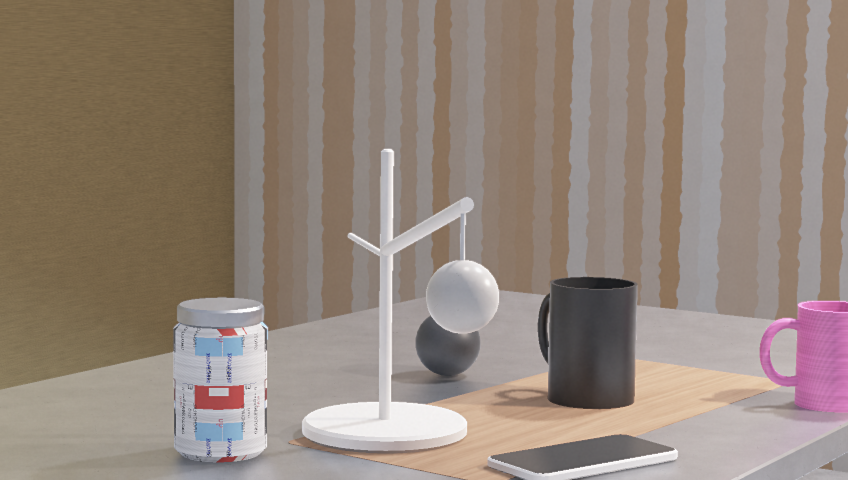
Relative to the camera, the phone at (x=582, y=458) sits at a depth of 1.44 metres.
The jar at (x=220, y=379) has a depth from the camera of 1.43 metres.
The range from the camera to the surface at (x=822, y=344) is 1.66 metres.
